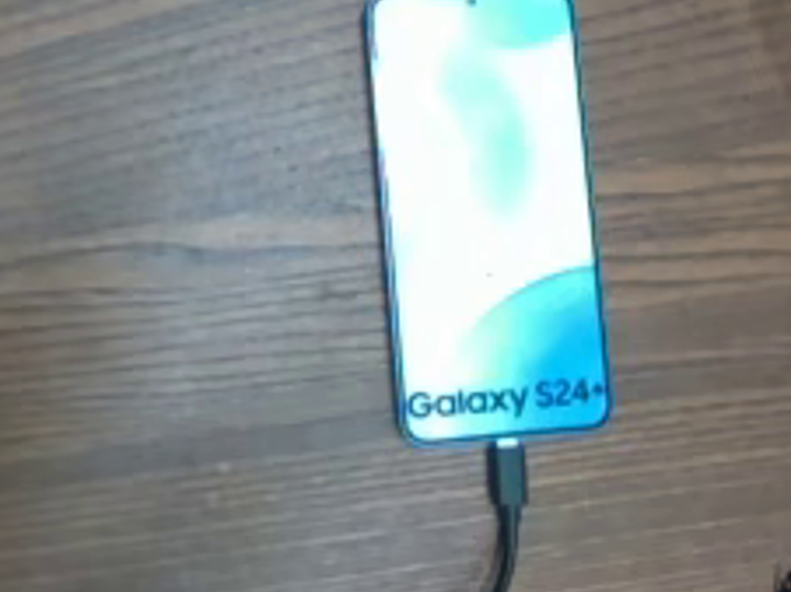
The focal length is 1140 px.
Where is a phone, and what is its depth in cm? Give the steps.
Pixel: (474, 47)
Edges: (387, 220), (590, 202)
Size in pixels = sqrt((590 - 387)^2 + (220 - 202)^2) = 204 px
True size: about 7.3 cm
Depth = focal length * true size / size in pixels = 1140 * 7.3 / 204 = 40.8 cm
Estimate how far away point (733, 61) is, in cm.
42.1
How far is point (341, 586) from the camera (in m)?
0.389
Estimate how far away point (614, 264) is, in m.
0.410
